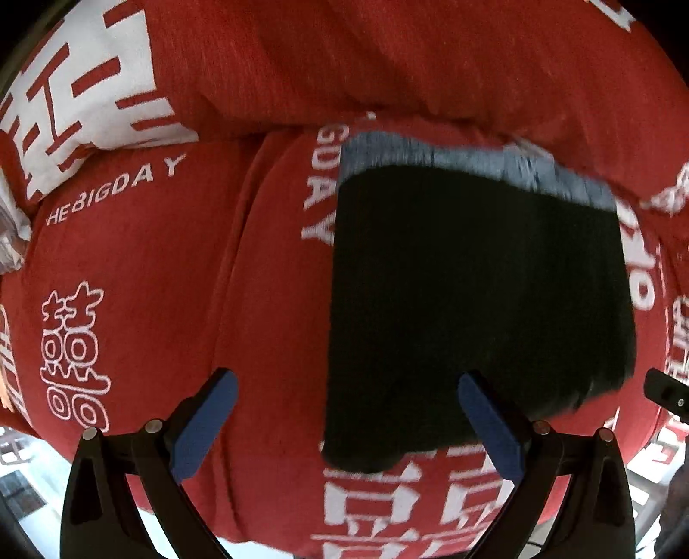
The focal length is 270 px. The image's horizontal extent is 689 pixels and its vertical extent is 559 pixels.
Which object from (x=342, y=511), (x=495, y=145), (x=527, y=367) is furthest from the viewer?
(x=495, y=145)

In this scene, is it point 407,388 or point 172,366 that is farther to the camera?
point 172,366

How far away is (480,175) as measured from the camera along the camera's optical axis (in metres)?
0.143

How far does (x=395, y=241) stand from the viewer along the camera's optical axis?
0.144 metres

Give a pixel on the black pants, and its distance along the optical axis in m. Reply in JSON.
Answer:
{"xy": [474, 301], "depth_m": 0.134}

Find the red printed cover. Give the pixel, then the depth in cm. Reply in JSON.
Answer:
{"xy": [151, 258], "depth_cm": 20.2}

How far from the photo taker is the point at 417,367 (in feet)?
0.429

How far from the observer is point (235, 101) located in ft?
0.561

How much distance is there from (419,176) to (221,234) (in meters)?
0.177

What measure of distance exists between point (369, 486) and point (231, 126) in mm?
352

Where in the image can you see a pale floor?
(51,476)

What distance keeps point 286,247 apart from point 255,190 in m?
0.074

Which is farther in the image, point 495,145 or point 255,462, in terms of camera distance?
point 495,145

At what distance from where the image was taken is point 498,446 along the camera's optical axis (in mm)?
68

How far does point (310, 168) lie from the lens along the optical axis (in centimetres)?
22.5

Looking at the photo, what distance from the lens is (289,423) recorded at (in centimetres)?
18.8

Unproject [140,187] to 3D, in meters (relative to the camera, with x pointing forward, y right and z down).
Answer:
(0.208, -0.226, -0.115)

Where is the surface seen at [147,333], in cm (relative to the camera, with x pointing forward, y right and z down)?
(19.1, -18.3, 3.7)

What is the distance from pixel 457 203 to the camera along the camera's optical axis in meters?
0.140

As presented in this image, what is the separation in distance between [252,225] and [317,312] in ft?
0.324
